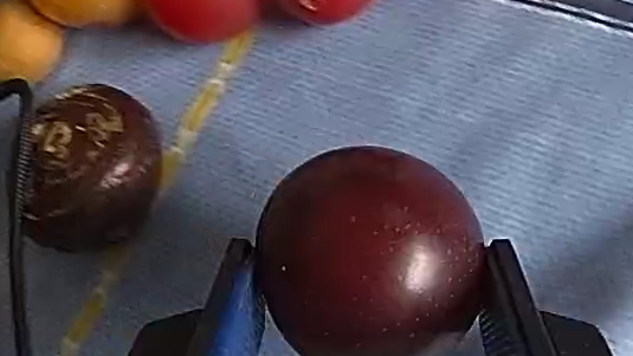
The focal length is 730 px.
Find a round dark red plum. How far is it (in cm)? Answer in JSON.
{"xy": [370, 259], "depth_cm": 10.4}
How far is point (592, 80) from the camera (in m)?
0.17
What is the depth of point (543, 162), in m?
0.16
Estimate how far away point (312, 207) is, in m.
0.11
